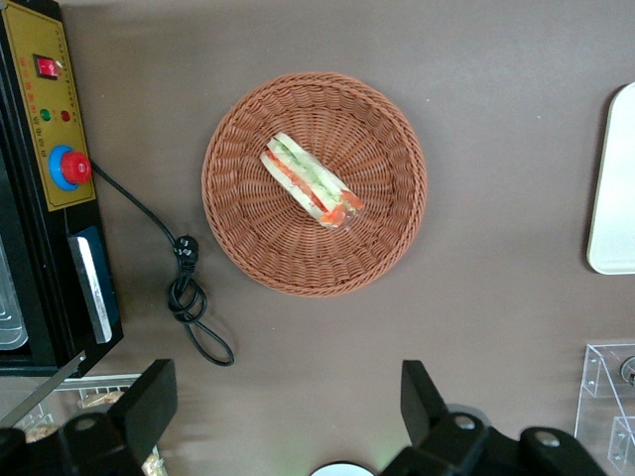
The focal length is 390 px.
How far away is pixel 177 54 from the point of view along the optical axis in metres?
0.51

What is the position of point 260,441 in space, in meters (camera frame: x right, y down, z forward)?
(-0.107, 0.355, 0.685)

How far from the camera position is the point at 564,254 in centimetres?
56.7

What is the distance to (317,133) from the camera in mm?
518

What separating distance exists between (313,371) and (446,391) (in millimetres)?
226

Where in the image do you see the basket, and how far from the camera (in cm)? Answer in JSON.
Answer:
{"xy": [388, 228], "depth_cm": 53.7}

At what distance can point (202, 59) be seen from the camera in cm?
51.3

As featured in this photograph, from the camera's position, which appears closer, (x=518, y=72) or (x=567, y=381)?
(x=518, y=72)

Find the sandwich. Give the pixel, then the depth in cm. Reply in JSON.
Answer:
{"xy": [309, 180], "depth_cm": 45.4}

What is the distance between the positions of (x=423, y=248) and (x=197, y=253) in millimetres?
337

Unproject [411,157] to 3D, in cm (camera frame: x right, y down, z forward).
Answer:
(11.3, -10.7, 47.8)

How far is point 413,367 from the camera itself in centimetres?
13.7

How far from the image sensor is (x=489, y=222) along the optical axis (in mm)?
558

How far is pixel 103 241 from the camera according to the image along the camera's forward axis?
0.58 m

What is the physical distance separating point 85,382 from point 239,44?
602 mm

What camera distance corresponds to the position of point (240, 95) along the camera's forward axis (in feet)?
1.72

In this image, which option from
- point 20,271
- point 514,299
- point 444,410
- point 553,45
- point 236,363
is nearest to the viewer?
point 444,410

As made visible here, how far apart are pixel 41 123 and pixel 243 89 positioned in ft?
0.81

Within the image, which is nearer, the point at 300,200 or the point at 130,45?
the point at 300,200
